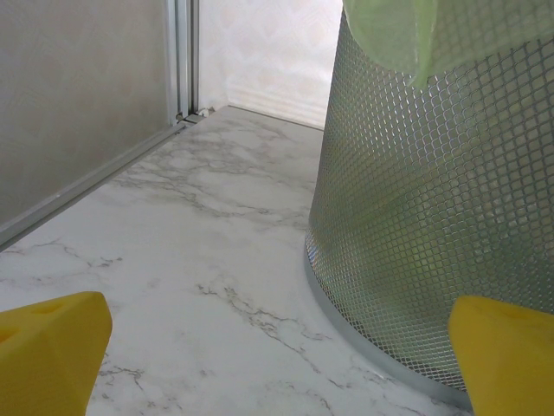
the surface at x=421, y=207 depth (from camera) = 6 in
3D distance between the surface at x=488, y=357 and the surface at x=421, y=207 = 3 in
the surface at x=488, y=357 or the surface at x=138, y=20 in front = The surface at x=488, y=357
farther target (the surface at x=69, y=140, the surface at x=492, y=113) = The surface at x=69, y=140
